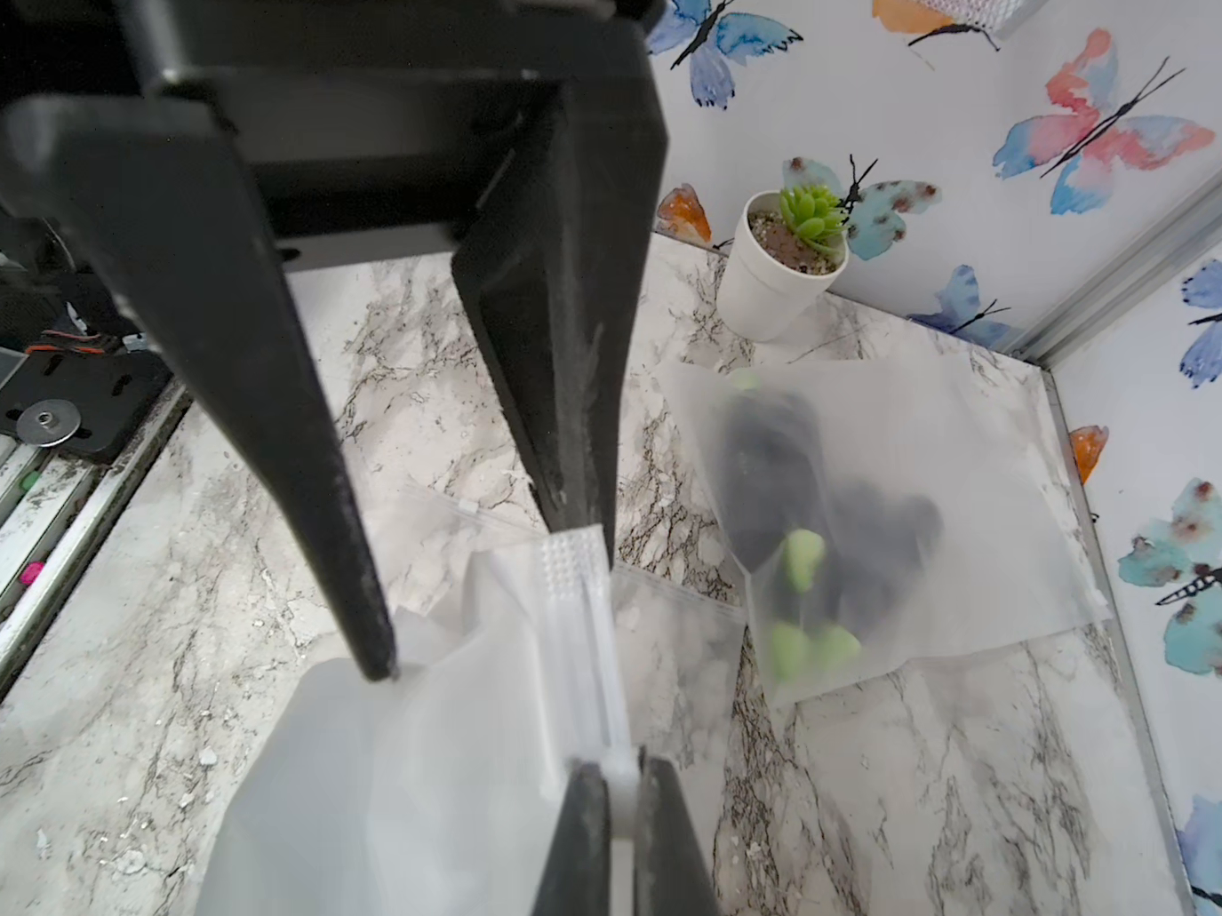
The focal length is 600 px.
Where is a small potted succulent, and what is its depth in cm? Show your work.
Position in the image: (788, 259)
Opposite edges: (733, 245), (836, 276)
Apparent size = √((836 - 733)² + (276 - 245)²) = 108 px
Physical size ≈ 8.8 cm
Distance from the camera = focal length · physical size / apparent size = 600 · 8.8 / 108 = 48.9 cm
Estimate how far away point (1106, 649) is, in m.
0.47
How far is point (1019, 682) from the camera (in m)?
0.44
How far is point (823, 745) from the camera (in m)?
0.38
